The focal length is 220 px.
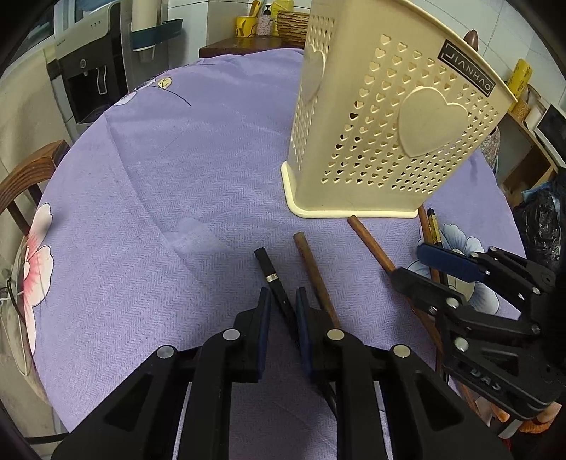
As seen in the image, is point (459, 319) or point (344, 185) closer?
point (459, 319)

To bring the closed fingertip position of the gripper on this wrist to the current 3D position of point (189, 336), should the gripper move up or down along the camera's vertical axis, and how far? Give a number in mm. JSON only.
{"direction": "down", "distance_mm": 23}

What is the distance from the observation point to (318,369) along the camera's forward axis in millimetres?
65

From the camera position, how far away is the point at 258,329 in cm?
8.4

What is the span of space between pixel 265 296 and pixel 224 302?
0.030m

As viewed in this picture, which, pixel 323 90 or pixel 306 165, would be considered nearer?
pixel 323 90

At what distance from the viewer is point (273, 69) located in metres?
0.300

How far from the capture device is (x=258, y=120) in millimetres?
218

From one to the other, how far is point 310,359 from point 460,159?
168 mm

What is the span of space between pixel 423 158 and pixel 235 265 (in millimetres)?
145

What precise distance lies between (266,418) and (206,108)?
30.6 cm

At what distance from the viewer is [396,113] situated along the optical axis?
85mm

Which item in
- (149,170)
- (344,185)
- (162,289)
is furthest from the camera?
(149,170)

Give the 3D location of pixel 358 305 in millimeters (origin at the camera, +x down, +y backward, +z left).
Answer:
(45, -134, -51)

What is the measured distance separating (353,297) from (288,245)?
57 millimetres

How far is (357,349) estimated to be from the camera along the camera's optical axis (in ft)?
0.226

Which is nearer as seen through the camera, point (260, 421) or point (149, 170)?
point (260, 421)

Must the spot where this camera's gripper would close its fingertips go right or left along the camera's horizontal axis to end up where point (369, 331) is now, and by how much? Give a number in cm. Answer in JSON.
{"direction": "right", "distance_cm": 5.7}

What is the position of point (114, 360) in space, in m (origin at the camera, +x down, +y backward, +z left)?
(0.077, -0.089, 0.106)

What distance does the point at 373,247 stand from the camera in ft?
0.505

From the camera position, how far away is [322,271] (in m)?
0.143

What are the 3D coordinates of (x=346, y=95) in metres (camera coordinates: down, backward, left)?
(-0.063, -0.078, -0.028)

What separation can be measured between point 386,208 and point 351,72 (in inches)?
5.00

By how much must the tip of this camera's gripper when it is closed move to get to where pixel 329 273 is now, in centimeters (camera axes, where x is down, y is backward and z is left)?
(-1.1, -1.3, -3.2)

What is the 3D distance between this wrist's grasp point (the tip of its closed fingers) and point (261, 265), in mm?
23

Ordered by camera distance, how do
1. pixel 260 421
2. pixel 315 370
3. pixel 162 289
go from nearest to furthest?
pixel 315 370
pixel 260 421
pixel 162 289

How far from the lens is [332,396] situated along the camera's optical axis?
100 millimetres
